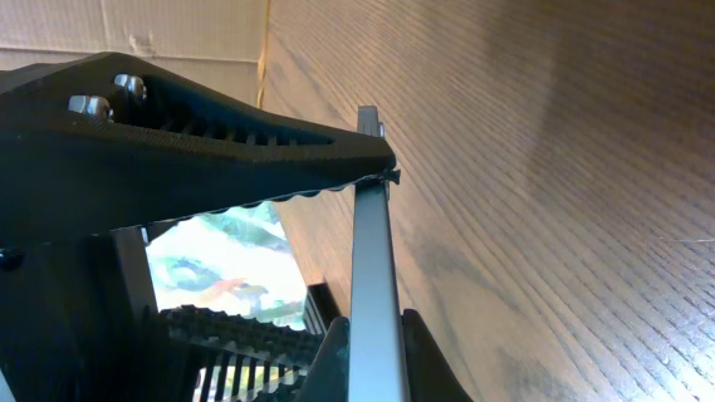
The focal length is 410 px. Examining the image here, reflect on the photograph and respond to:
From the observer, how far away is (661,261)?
0.465ft

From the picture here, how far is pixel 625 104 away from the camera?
0.148 metres

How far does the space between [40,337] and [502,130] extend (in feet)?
0.639

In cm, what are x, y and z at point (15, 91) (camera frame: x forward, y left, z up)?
(6.4, 5.4, 1.7)

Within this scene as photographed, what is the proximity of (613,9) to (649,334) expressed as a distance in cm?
12.2

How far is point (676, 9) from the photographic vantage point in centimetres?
13.1

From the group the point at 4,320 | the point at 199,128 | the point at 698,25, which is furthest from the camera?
the point at 698,25

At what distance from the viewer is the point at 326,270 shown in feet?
1.534

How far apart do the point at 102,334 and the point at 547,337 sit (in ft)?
0.592

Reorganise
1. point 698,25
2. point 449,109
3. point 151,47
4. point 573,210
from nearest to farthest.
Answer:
point 698,25, point 573,210, point 449,109, point 151,47

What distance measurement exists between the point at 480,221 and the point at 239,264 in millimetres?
776

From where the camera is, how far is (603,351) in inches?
6.48

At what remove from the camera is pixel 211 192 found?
7.6 cm

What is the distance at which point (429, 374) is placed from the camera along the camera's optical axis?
0.069 meters

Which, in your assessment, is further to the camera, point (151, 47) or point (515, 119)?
point (151, 47)

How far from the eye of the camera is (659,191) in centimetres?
14.1

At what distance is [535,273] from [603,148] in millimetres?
67

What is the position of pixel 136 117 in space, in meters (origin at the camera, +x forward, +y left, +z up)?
(0.093, 0.050, 0.019)

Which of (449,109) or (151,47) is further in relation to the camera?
(151,47)

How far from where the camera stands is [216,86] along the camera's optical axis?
2.154 feet

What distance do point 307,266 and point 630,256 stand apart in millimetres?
423

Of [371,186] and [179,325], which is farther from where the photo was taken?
[179,325]

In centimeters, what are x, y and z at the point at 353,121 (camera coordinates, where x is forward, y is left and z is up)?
(36.7, 0.3, 7.2)
